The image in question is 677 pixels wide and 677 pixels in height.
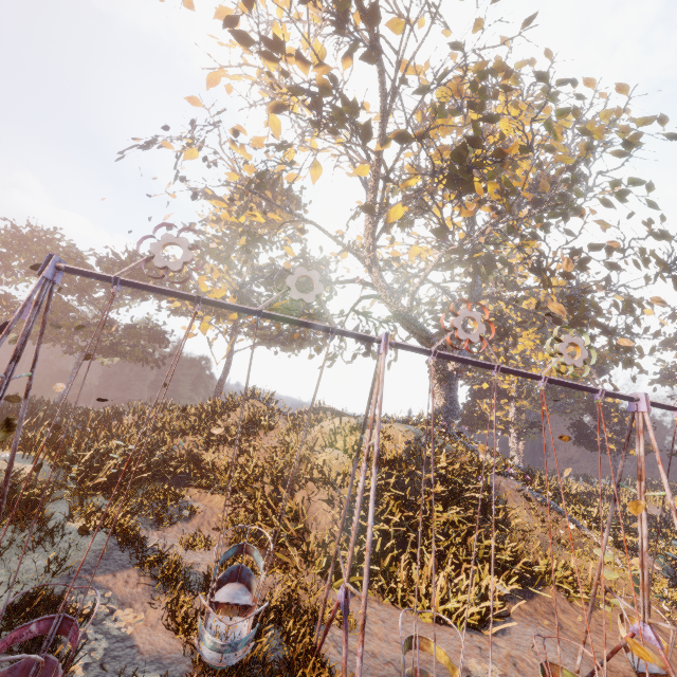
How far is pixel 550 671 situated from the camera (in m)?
6.33

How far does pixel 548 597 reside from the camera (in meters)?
11.0

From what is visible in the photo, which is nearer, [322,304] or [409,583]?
[322,304]

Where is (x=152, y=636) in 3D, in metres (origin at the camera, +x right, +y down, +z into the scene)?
(-3.63, 5.82, 6.61)

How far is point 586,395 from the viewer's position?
48.8 meters

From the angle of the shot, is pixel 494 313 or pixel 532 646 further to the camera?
pixel 494 313

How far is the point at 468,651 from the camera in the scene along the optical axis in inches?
304

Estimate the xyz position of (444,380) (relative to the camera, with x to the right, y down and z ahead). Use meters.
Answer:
(7.25, 2.85, 23.08)

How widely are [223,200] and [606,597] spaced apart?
144ft

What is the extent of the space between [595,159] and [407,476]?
624 inches

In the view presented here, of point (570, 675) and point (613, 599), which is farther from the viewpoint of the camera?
point (613, 599)

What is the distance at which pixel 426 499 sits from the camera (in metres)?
11.9

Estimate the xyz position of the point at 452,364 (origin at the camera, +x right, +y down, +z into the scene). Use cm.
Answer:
(809, 184, 2409)

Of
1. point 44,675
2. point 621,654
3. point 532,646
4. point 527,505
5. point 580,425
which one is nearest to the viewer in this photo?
point 44,675

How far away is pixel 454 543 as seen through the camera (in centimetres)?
1100

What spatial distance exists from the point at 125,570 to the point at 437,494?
379 inches

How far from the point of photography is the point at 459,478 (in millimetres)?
13664

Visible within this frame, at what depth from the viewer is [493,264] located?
67.6 ft

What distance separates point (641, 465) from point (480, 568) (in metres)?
5.84

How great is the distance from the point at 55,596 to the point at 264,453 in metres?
10.4

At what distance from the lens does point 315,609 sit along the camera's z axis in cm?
780

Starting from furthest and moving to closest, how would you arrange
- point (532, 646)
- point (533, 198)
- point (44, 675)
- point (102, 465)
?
point (533, 198) → point (102, 465) → point (532, 646) → point (44, 675)

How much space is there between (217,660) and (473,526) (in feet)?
29.1
